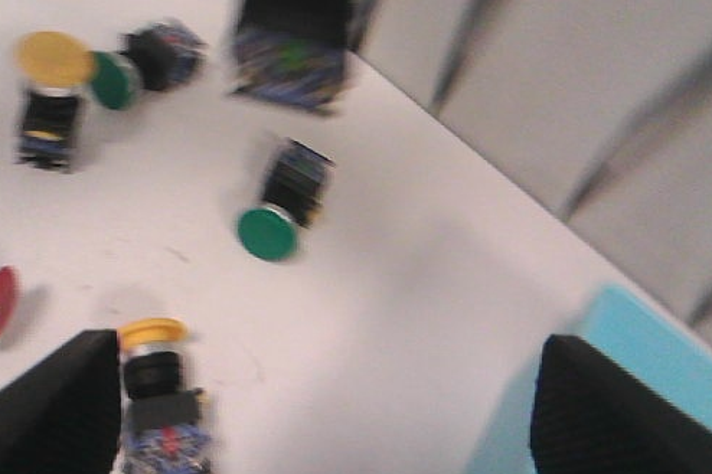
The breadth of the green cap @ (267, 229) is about four centimetres.
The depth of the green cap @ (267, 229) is forty-three centimetres.
